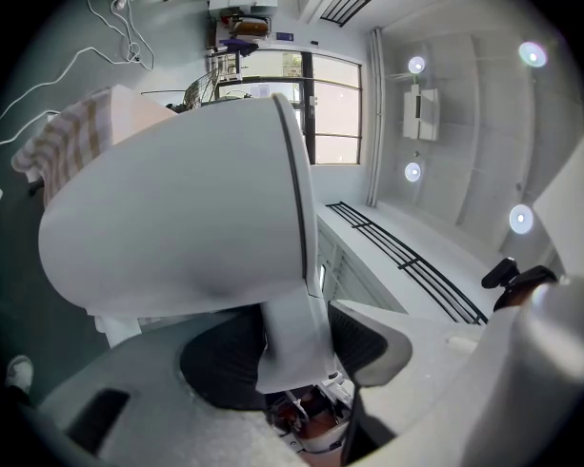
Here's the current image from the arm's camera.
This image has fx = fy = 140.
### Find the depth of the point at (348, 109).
approx. 3442 millimetres

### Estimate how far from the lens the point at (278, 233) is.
approx. 67 millimetres

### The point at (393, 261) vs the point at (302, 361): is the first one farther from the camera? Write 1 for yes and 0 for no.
1

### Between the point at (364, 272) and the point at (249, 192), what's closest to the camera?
the point at (249, 192)

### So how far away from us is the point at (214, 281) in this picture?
approx. 67 millimetres

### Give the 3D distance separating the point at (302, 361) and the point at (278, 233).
approx. 79 millimetres

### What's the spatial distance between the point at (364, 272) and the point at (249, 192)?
approx. 2744 millimetres

